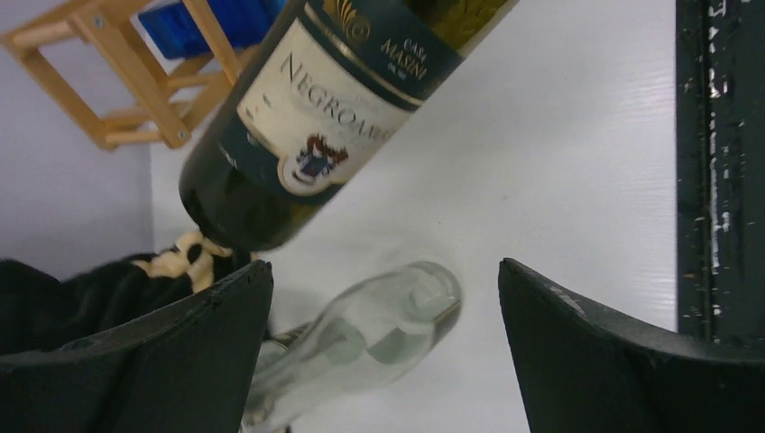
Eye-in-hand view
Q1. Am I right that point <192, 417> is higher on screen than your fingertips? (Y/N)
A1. N.

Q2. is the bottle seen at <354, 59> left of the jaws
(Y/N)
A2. Y.

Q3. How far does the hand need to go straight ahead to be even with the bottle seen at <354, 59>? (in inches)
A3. Approximately 2.3 inches.

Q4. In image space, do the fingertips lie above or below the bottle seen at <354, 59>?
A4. Below.

